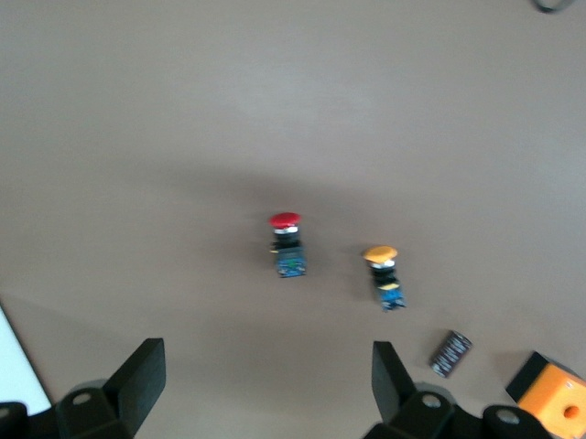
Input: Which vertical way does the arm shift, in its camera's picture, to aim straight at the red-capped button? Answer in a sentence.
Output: The answer is up.
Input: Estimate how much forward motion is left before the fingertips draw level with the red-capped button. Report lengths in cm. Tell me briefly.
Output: Close to 27.9 centimetres.
